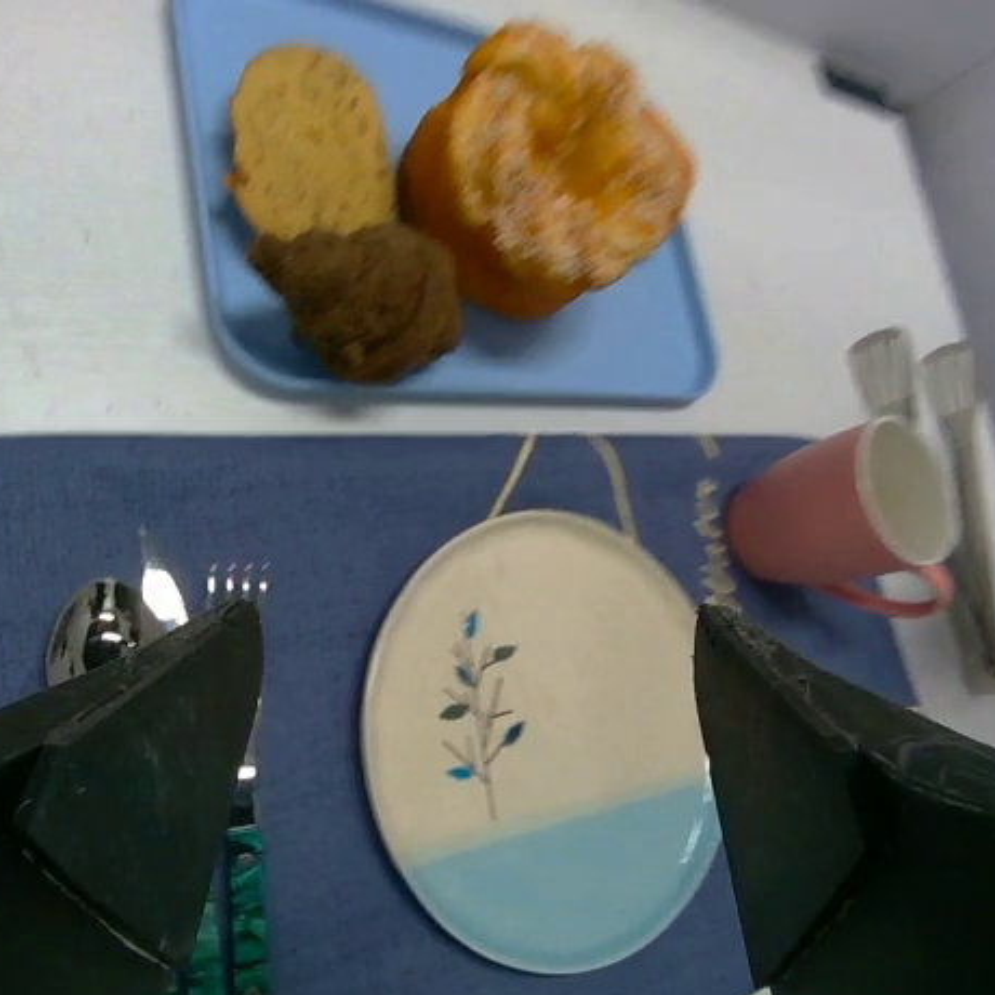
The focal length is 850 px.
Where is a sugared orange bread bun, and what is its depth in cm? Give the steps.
Position in the image: (544, 171)
Endpoints: (464, 68), (619, 278)
Size in pixels = sqrt((619 - 464)^2 + (278 - 68)^2) = 261 px
True size: about 11.4 cm
Depth = focal length * true size / size in pixels = 850 * 11.4 / 261 = 37.1 cm
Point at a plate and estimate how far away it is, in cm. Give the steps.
Position in the image: (537, 768)
Endpoints: (509, 515), (561, 971)
Size in pixels = sqrt((561 - 509)^2 + (971 - 515)^2) = 459 px
True size: about 20.4 cm
Depth = focal length * true size / size in pixels = 850 * 20.4 / 459 = 37.8 cm
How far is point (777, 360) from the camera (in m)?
0.58
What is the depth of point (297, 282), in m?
0.32
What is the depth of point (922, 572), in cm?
45.2
